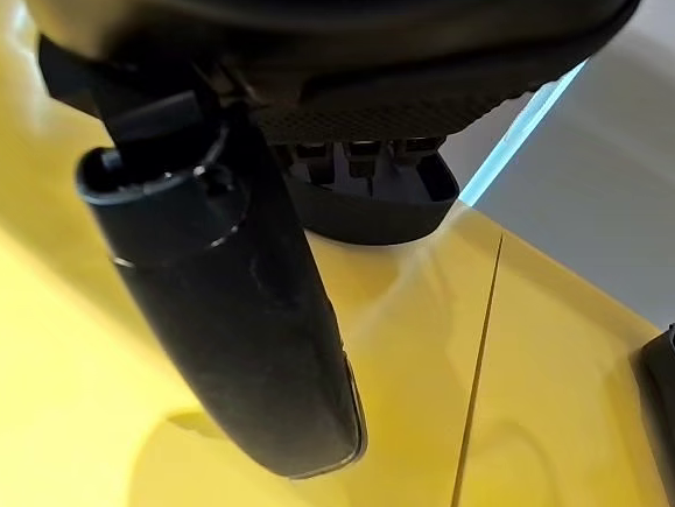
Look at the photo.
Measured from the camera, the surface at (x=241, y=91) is 5.6 centimeters away.
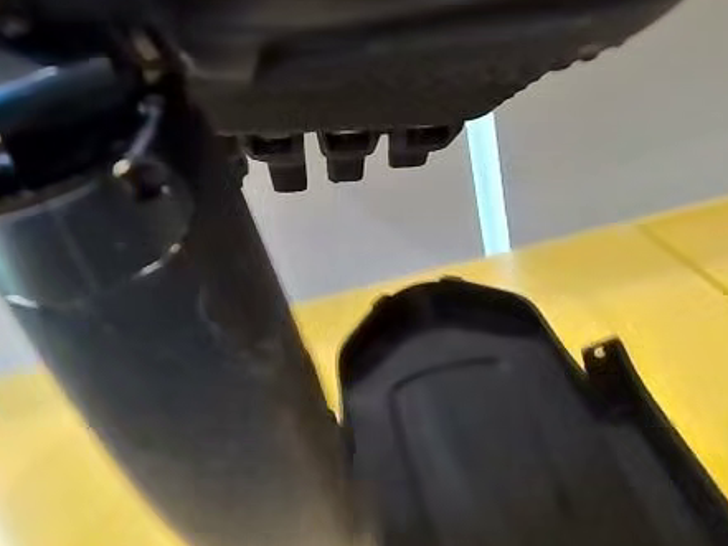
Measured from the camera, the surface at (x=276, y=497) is 8.2 centimeters away.
